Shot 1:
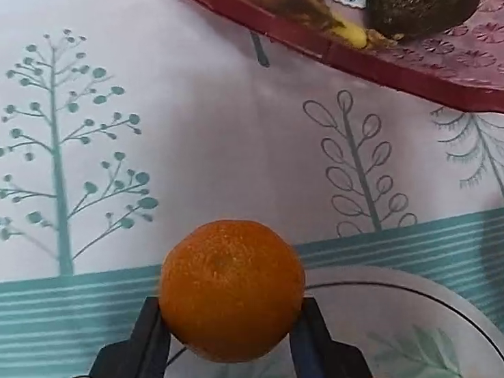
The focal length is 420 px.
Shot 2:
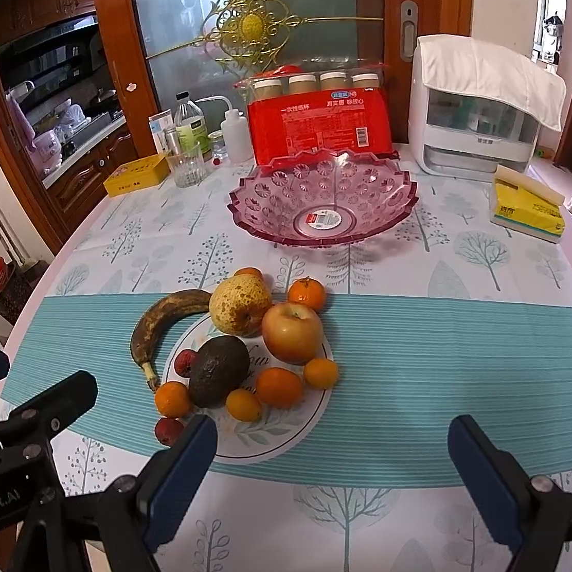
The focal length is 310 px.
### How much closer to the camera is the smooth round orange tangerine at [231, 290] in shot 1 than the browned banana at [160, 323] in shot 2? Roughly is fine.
26 centimetres

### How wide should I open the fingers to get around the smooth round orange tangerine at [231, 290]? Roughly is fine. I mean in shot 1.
4 centimetres

